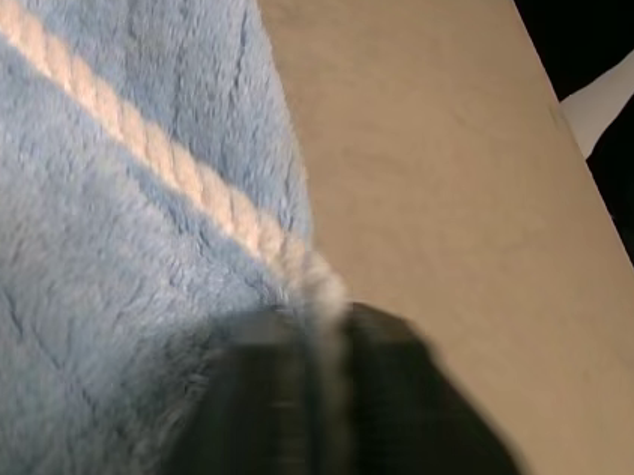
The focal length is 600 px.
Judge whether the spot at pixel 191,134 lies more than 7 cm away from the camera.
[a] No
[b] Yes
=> [b] Yes
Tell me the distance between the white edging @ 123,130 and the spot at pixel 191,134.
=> 1.2 cm
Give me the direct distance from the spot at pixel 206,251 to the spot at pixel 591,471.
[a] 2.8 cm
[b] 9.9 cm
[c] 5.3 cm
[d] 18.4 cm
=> [b] 9.9 cm
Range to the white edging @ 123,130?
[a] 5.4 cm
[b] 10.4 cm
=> [b] 10.4 cm
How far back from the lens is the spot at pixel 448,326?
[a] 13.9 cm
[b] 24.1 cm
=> [a] 13.9 cm
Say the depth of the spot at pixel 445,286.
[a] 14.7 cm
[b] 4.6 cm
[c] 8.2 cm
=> [a] 14.7 cm
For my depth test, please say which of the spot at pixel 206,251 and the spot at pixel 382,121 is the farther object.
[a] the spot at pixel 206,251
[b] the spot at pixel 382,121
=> [b] the spot at pixel 382,121
